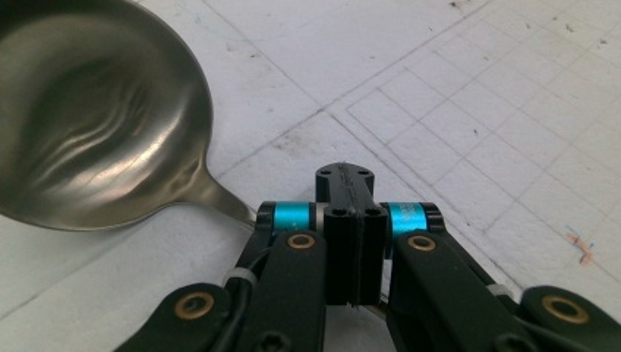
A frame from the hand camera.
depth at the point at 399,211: 3.2 in
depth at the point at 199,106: 4.0 in
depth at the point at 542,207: 4.5 in
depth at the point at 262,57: 6.1 in
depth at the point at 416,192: 4.7 in
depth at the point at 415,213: 3.2 in
